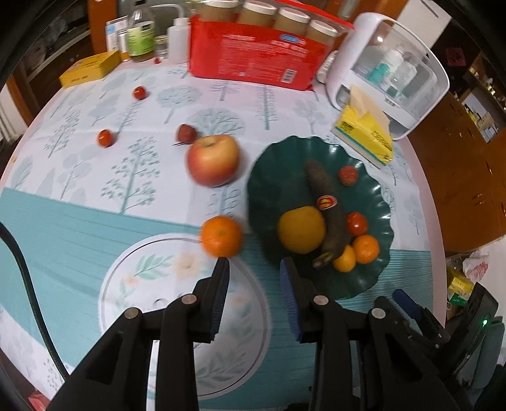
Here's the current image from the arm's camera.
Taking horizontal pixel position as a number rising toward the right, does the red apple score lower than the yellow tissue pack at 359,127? yes
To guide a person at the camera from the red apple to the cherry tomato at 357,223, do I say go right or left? right
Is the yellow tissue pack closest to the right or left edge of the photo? right
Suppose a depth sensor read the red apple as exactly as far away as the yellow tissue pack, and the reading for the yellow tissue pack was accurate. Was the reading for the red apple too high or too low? too high
